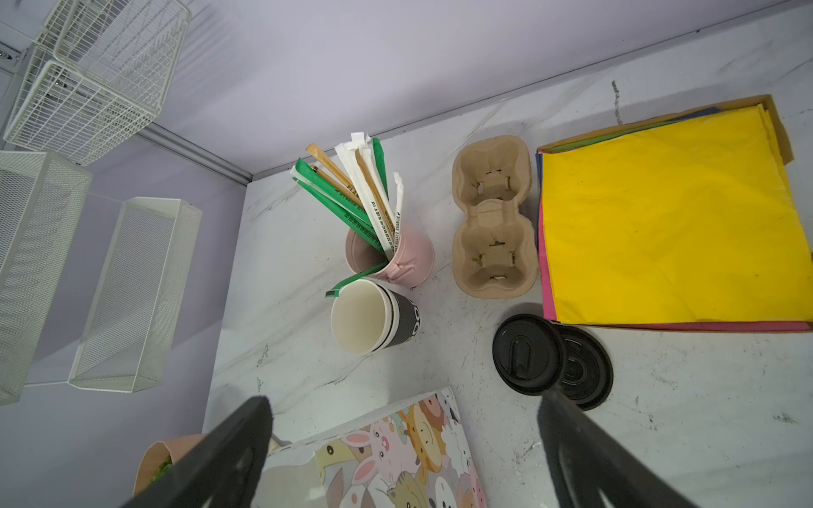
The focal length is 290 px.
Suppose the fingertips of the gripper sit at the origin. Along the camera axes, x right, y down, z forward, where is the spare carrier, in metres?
[0.124, -0.091, 0.281]
